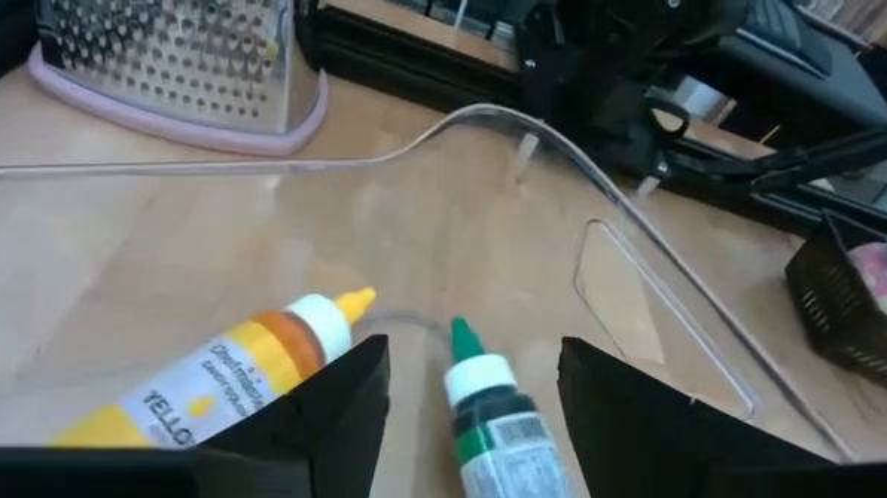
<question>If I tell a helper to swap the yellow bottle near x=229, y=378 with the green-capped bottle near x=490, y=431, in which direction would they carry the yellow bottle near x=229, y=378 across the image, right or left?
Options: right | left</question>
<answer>right</answer>
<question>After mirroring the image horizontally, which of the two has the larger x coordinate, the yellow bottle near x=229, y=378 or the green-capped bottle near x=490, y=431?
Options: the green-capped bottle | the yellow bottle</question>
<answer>the yellow bottle</answer>
